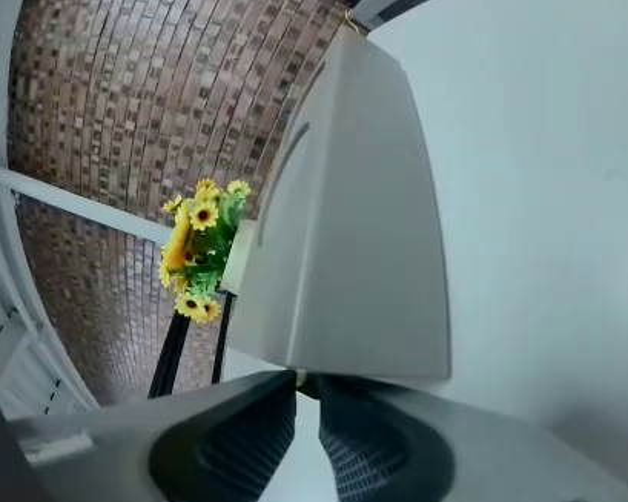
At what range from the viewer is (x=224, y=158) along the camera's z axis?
98.5cm

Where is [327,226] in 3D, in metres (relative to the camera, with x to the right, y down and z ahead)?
(0.004, -0.007, 0.069)

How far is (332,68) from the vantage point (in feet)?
0.435

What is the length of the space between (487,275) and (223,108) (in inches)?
42.84

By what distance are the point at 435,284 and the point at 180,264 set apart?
0.946ft

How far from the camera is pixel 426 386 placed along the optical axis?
8.1 cm

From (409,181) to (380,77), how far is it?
88mm

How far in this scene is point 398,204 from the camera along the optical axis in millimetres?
89

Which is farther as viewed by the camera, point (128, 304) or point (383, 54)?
point (128, 304)

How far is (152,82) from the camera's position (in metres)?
0.732

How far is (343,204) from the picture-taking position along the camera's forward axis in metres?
0.075

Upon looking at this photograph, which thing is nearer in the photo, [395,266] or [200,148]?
[395,266]

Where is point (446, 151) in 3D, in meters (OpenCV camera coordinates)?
(0.071, -0.054, 0.111)

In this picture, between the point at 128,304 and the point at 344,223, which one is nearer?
the point at 344,223

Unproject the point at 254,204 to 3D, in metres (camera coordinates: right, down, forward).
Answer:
(-0.302, -0.233, 1.141)

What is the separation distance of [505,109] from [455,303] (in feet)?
0.302

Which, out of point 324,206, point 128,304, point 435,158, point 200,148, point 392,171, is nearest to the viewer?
point 324,206

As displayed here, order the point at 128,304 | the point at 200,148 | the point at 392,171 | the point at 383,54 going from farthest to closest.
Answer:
1. the point at 128,304
2. the point at 200,148
3. the point at 383,54
4. the point at 392,171

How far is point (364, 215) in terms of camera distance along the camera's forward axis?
0.256ft

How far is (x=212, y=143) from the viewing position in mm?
935

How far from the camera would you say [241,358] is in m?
0.404

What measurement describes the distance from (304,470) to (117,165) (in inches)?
53.21
